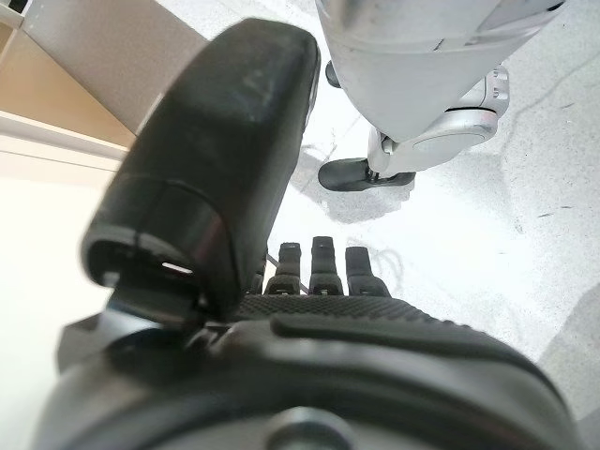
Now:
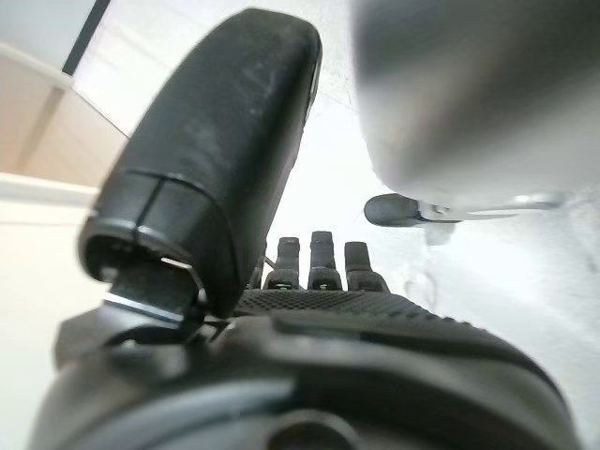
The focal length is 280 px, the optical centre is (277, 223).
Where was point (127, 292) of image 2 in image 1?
on the gripper
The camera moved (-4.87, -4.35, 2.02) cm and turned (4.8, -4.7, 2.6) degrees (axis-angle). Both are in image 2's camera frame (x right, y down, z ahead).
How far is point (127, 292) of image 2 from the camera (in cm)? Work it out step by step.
In image 1: it moves with the camera, so can't triangulate
Depth by eye ~ 5.8 cm
